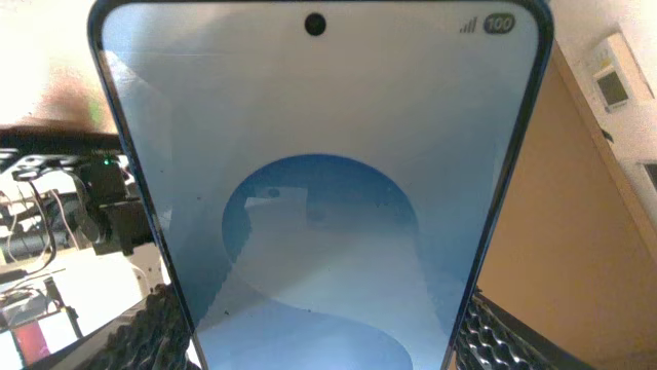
**Tell me the distance between the camera and the spot at pixel [77, 347].
[A] 4.1 cm [B] 6.1 cm**
[B] 6.1 cm

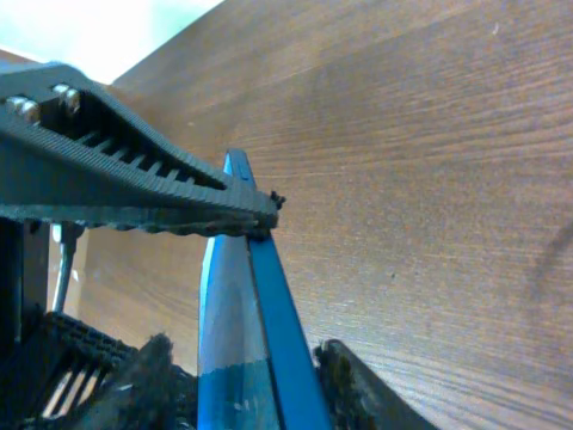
**Tell me the distance between the camera and the spot at pixel [531, 386].
[A] 21.8 cm [B] 11.1 cm [C] 84.1 cm [D] 42.8 cm**
[A] 21.8 cm

